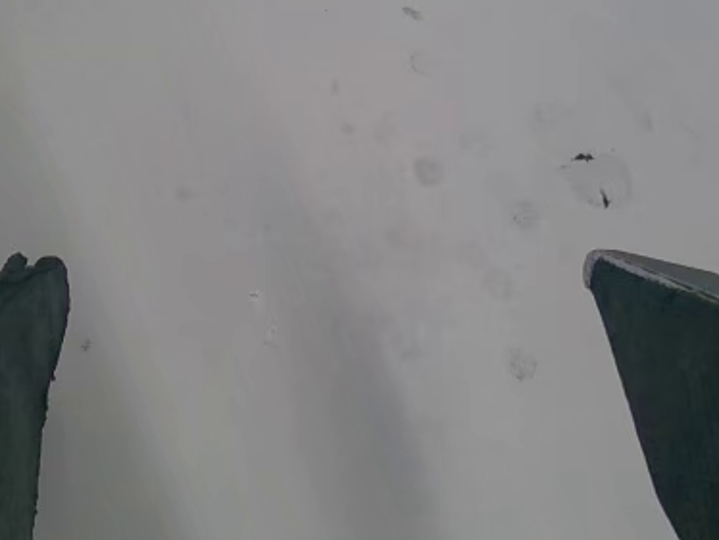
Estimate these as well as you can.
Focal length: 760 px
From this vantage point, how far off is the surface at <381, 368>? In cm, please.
16.4 cm
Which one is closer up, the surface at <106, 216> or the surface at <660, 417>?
the surface at <660, 417>
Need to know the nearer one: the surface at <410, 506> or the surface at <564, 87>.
the surface at <410, 506>
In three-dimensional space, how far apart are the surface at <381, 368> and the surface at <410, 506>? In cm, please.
2.8 cm
